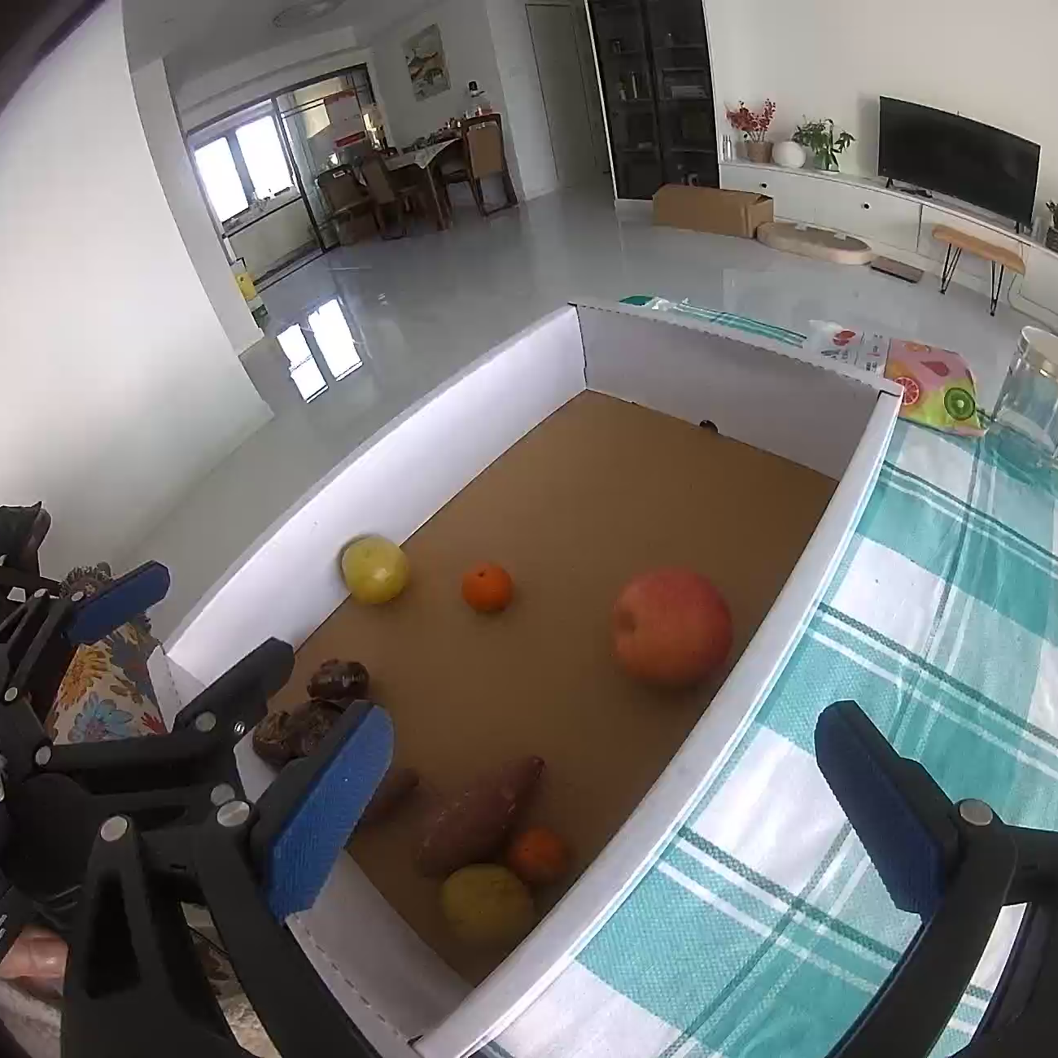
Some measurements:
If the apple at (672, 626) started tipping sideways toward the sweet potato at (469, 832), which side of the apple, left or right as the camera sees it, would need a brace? Left
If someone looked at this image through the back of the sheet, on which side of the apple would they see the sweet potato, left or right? Right
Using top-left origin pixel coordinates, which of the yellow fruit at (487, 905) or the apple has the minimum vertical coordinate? The apple
